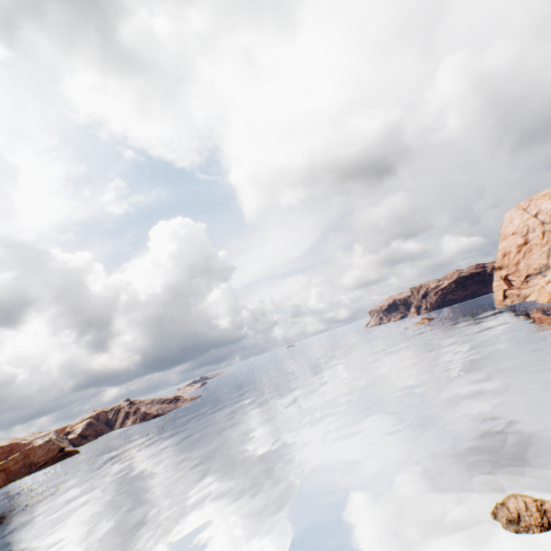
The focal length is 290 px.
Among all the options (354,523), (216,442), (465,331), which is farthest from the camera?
(465,331)

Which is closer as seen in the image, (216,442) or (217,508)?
(217,508)

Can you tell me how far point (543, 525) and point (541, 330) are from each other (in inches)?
1715

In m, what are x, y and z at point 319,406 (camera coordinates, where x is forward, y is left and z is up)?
(46.49, -7.20, -21.56)

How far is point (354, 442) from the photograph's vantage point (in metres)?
29.0

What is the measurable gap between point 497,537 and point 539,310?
64.4m

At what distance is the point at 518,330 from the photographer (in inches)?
1979

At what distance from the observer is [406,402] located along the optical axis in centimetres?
3503

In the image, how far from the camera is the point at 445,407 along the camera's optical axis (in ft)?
97.4

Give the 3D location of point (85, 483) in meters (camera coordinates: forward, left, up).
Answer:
(50.72, 33.81, -37.22)

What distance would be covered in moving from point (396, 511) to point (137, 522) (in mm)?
25780

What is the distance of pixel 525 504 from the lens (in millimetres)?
14136

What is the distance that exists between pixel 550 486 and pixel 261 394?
230 feet

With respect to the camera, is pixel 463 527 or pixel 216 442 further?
pixel 216 442

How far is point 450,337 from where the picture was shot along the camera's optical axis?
64.6m

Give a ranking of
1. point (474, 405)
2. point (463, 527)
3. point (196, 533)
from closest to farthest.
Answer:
point (463, 527)
point (196, 533)
point (474, 405)

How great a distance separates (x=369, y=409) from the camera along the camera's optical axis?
122 feet

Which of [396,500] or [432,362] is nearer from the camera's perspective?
[396,500]

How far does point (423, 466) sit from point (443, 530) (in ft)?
21.2

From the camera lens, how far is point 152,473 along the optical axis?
42.8m

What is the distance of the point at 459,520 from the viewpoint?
15.4m

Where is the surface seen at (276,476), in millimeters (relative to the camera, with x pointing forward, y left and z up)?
(27632, -121, -19616)

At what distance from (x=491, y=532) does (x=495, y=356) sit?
109ft
